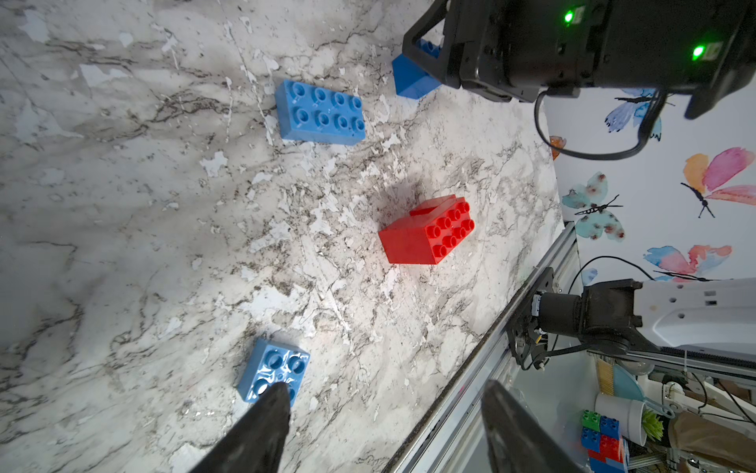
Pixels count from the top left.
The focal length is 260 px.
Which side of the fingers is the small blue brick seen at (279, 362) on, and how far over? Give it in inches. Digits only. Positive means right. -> -2.5
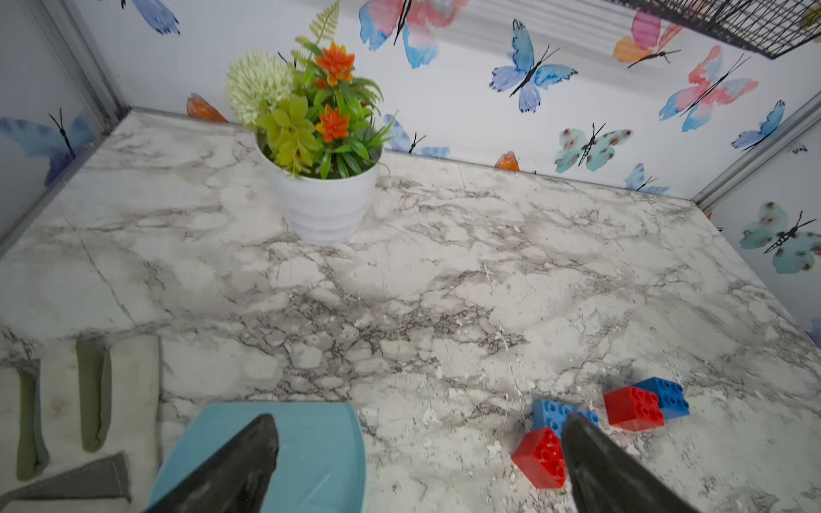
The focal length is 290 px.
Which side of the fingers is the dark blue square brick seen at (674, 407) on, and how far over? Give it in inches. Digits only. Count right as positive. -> 11.3
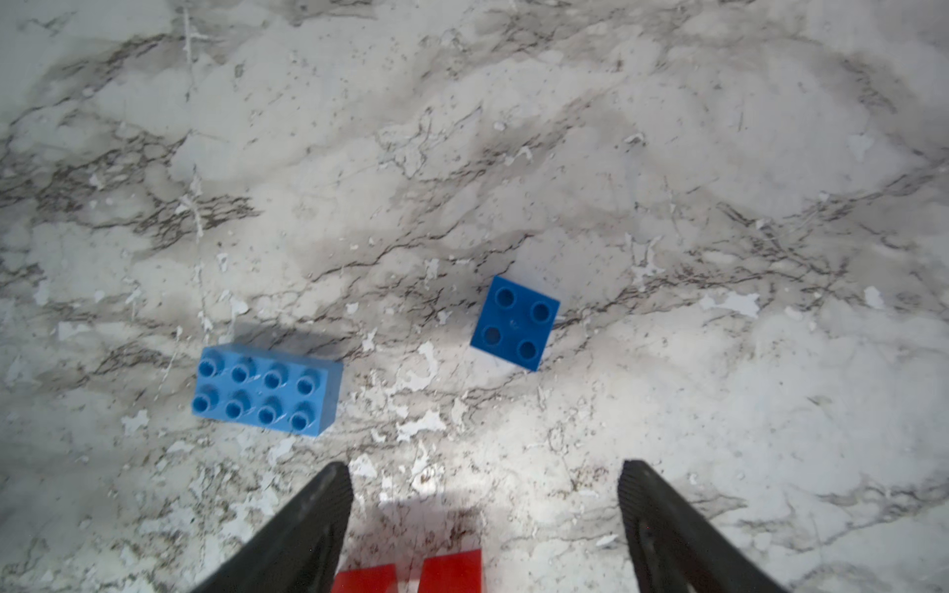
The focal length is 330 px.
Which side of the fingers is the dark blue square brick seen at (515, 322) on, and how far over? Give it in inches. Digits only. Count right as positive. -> 0.6
